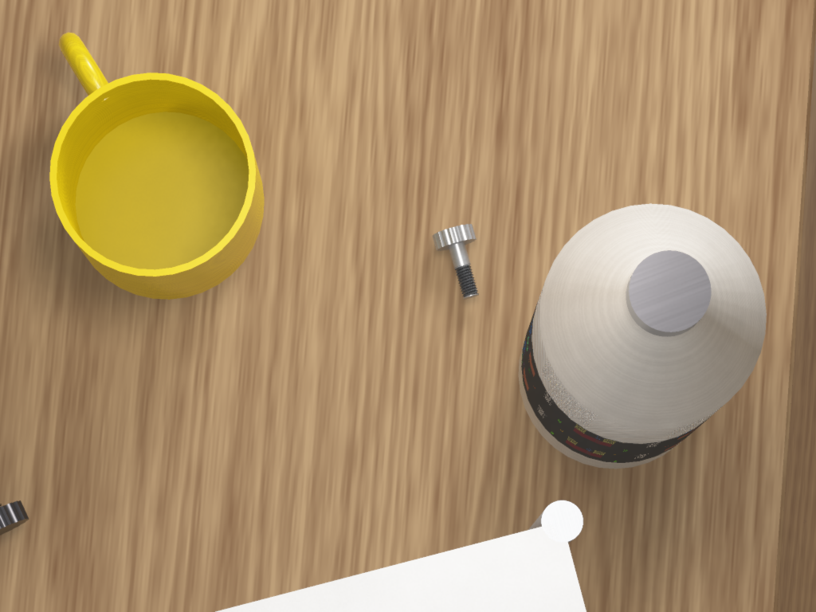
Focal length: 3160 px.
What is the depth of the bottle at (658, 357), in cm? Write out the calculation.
Physical span ≈ 8.6 cm
Endpoints: (557, 256), (714, 413)
Apparent span = √((714 - 557)² + (413 - 256)²) = 222 px
Depth = focal length × physical span / apparent span = 3160 × 8.6 / 222 = 122.4 cm
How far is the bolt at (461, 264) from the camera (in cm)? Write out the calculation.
Physical span ≈ 3.3 cm
Endpoints: (451, 228), (470, 297)
Apparent span = √((470 - 451)² + (297 - 228)²) = 72 px
Depth = focal length × physical span / apparent span = 3160 × 3.3 / 72 = 144.8 cm
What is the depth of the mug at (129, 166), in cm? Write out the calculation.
Physical span ≈ 9.2 cm
Endpoints: (51, 161), (260, 176)
Apparent span = √((260 - 51)² + (176 - 161)²) = 210 px
Depth = focal length × physical span / apparent span = 3160 × 9.2 / 210 = 138.4 cm
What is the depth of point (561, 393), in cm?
125.3
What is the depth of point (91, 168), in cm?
146.4
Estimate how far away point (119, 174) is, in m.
1.464
